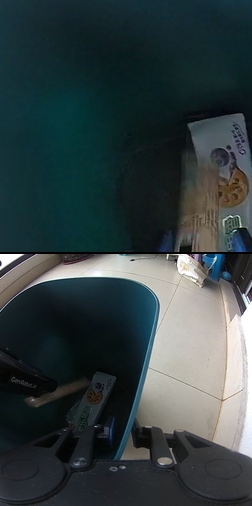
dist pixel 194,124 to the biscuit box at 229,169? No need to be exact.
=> 44 mm
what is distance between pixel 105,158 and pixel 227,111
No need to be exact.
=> 102 mm
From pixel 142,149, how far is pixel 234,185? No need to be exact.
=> 84 mm
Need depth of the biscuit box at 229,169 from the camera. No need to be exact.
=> 256 mm
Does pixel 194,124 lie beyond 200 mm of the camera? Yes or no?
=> yes
